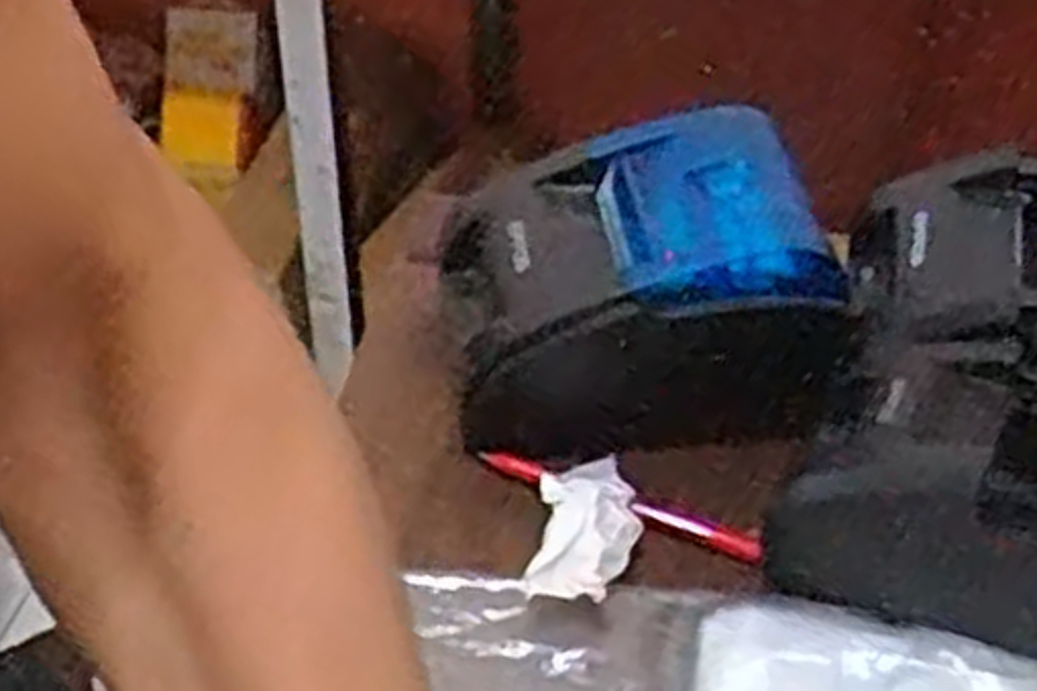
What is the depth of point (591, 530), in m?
0.612
